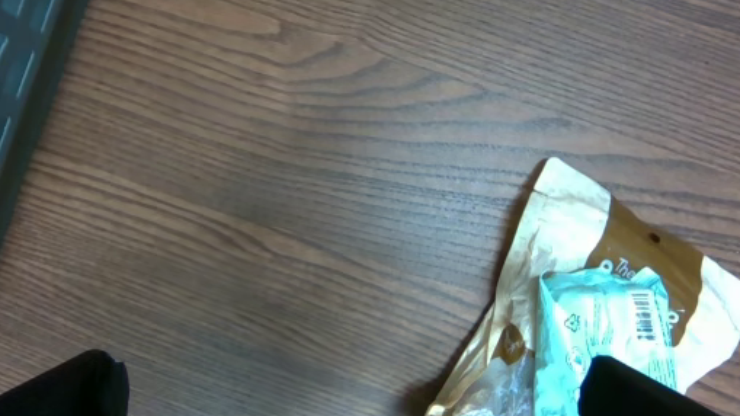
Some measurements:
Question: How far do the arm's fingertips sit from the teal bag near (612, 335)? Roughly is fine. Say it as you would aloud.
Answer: two hundred millimetres

